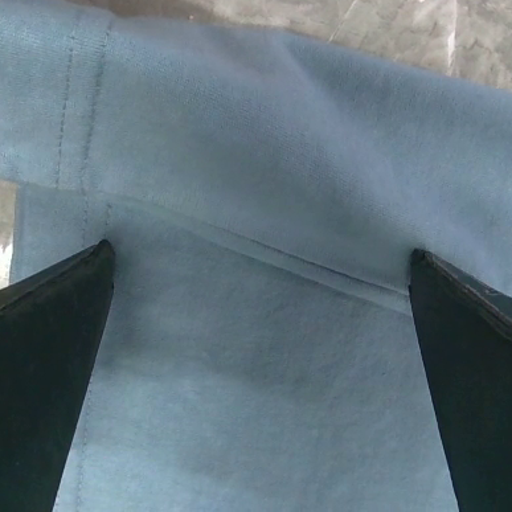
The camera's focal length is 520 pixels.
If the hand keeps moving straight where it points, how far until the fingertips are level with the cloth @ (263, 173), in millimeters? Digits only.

17

